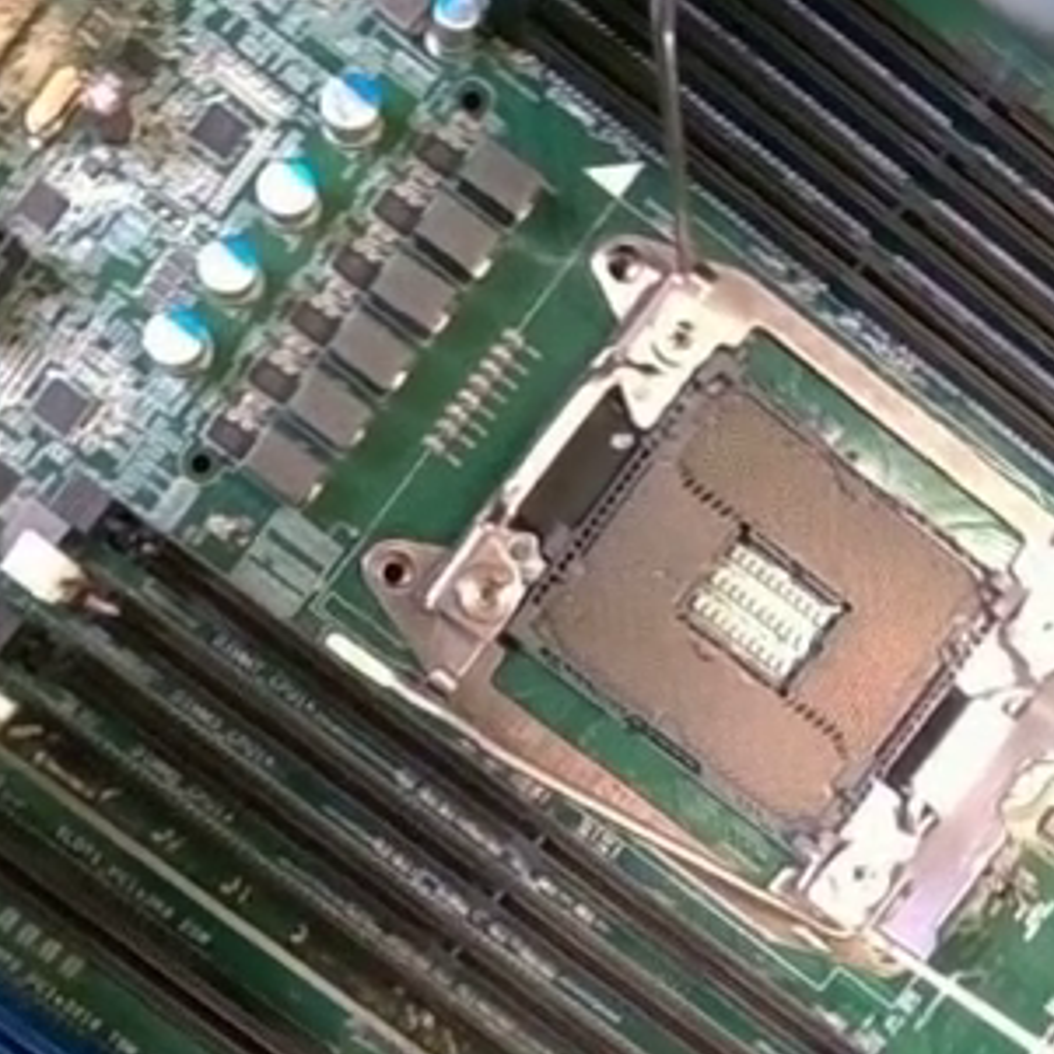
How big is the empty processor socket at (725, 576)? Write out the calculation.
Real span ≈ 5.8 cm
Opposite edges: (612, 488), (915, 725)
Apparent span = √((915 − 612)² + (725 − 488)²) = 385 px
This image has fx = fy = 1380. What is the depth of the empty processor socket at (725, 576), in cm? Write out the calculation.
Distance from the camera = focal length × real span ÷ apparent span = 1380 × 5.8 ÷ 385 = 20.8 cm
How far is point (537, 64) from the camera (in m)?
0.201
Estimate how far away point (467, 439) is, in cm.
20.4
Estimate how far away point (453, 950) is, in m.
0.204
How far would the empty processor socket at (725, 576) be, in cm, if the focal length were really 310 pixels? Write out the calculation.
Distance from the camera = focal length × real span ÷ apparent span = 310 × 5.8 ÷ 385 = 4.7 cm
